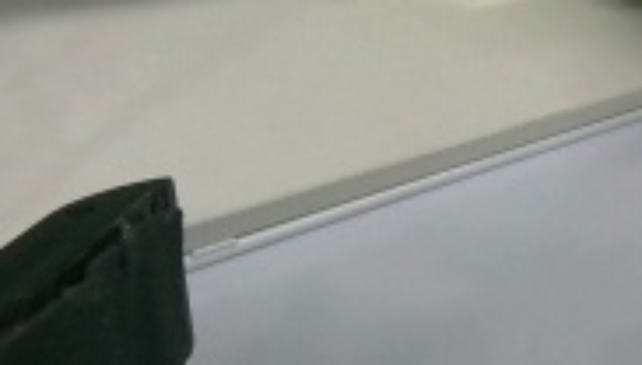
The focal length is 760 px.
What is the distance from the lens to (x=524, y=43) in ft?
0.734

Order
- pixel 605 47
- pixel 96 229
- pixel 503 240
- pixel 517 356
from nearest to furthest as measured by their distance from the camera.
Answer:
pixel 96 229
pixel 517 356
pixel 503 240
pixel 605 47

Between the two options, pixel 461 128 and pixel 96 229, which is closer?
pixel 96 229

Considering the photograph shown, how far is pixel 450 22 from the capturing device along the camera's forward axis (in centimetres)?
22.6

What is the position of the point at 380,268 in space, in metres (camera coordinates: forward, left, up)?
(0.182, -0.015, -0.020)

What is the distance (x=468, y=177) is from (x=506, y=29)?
0.054 metres

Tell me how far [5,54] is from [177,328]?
0.426ft

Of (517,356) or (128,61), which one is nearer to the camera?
(517,356)

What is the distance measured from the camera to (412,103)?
20.0 cm

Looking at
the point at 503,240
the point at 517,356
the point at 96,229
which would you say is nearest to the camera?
the point at 96,229

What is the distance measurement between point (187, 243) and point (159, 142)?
2.6 centimetres

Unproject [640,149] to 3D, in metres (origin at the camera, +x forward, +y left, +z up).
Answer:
(0.221, -0.098, 0.010)

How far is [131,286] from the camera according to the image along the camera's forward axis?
0.260 feet

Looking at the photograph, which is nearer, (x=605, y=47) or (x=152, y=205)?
(x=152, y=205)

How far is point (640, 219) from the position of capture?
20.0cm

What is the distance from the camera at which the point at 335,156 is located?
0.184 metres

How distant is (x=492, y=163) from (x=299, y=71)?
2.24 inches

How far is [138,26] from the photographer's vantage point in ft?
0.679

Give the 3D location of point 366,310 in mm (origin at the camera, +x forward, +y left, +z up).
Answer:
(173, -11, -29)

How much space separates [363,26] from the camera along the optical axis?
21.9 cm

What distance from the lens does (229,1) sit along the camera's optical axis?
218 mm

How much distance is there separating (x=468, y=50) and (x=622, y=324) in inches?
3.52

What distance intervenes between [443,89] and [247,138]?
5.6 cm
